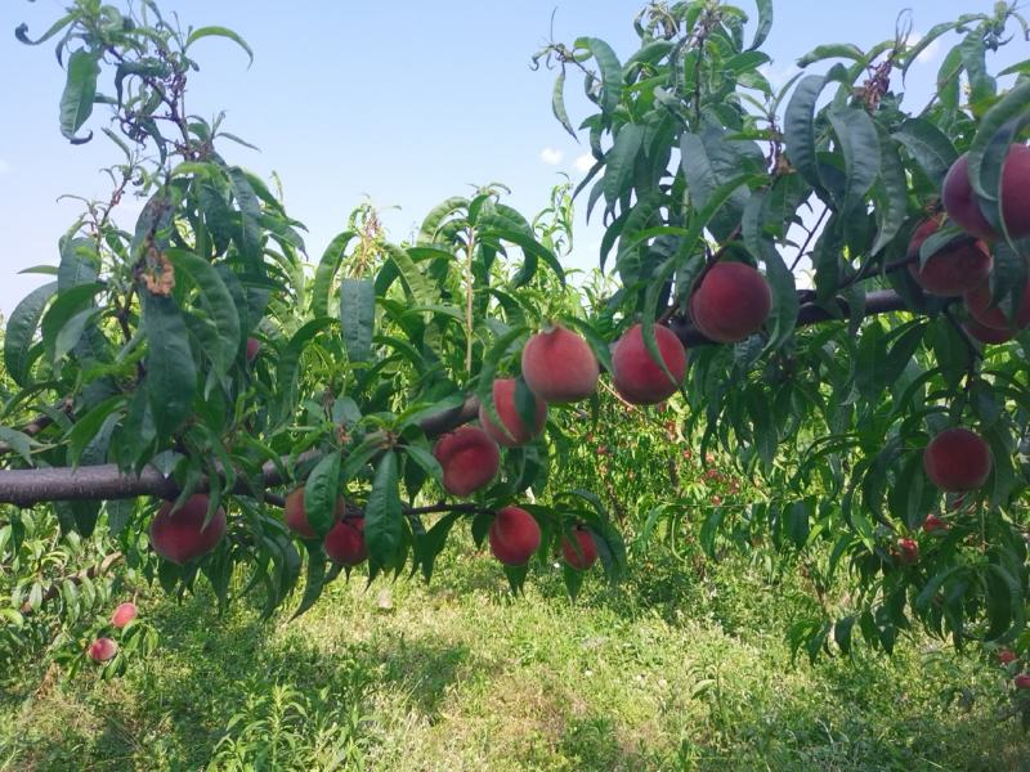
The real-world width of the ripe peach @ (949, 263) is close to 6.9 cm.
The ripe peach @ (949, 263) and the green leaf @ (168, 364) are 65.5 cm apart.
The width across the green leaf @ (168, 364) works out to 3.8 cm.
